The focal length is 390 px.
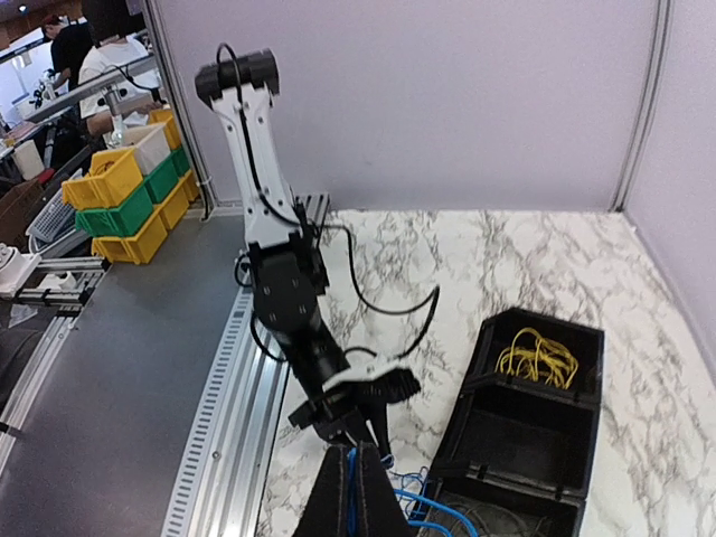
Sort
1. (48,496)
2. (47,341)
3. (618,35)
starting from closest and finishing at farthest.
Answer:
(48,496), (618,35), (47,341)

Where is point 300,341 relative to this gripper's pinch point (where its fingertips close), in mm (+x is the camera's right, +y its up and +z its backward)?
(-49, -23, -278)

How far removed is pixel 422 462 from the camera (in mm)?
434

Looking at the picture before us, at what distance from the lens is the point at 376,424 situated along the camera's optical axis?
0.366 meters

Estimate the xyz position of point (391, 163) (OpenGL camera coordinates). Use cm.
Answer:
(9.3, 22.4, -82.9)

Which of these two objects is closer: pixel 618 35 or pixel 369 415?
pixel 369 415

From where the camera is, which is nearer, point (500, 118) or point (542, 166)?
point (500, 118)

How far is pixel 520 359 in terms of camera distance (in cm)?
48.8

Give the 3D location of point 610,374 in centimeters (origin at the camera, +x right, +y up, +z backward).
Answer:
(39.7, -16.5, -47.8)

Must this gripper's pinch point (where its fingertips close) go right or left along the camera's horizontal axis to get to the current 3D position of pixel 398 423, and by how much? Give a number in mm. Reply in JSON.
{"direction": "right", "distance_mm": 65}

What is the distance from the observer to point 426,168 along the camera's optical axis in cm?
82.6

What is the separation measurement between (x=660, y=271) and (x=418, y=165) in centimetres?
57.6

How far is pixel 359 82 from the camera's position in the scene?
0.709m

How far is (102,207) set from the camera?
26.62 inches

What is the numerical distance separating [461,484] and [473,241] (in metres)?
0.482

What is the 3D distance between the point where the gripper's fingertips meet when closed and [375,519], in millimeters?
33

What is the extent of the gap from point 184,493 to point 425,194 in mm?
763

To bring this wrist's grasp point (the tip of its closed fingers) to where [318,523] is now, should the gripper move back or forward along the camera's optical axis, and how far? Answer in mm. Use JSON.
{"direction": "back", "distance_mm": 34}

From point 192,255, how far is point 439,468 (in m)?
0.643

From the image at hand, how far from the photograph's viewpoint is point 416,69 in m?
0.680

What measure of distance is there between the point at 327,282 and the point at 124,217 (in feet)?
1.688

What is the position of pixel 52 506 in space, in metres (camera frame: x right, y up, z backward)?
(-0.454, -0.368, -0.387)

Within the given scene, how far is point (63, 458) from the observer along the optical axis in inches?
17.68

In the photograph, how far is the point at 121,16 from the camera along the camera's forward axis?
0.670 metres

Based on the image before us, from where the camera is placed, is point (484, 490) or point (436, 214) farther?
point (436, 214)

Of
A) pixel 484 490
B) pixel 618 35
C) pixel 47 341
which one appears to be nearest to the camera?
pixel 484 490

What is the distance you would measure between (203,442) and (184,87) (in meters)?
0.701
